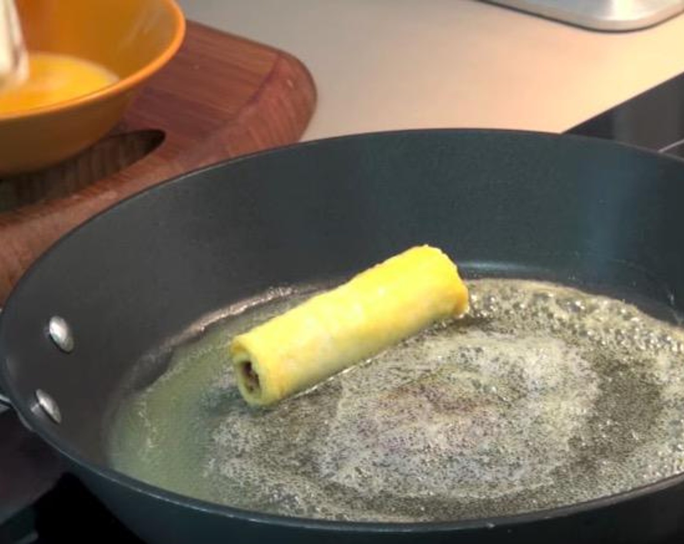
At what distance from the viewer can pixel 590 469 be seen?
0.66 m

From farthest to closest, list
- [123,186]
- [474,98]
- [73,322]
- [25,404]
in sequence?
1. [474,98]
2. [123,186]
3. [73,322]
4. [25,404]

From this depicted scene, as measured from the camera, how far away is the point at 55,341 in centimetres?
72

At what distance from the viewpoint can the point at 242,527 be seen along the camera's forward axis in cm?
54

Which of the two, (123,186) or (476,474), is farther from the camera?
(123,186)

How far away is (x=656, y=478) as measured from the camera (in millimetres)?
650

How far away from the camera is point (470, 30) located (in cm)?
116

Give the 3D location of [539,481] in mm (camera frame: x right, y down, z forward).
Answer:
(91, 97, 653)

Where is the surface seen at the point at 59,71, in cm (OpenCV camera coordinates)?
(-20, -14, 99)

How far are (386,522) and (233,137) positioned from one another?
17.3 inches

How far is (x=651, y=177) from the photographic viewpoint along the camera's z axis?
802 millimetres

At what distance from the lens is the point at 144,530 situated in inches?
23.3

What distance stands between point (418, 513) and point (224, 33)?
0.55 metres

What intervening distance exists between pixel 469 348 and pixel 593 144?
146 millimetres

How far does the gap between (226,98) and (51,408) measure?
1.20 ft

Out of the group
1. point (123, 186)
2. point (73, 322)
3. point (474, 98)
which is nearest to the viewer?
point (73, 322)

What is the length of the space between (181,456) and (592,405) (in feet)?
0.68

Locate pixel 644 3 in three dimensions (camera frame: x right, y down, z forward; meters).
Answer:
(0.25, -0.22, 1.14)

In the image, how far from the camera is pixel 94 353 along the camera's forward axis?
753 millimetres

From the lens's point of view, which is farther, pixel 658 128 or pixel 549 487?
pixel 658 128

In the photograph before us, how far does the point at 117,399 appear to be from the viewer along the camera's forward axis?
75 centimetres

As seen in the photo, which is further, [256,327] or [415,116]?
[415,116]

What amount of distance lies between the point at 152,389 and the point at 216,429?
0.19 ft
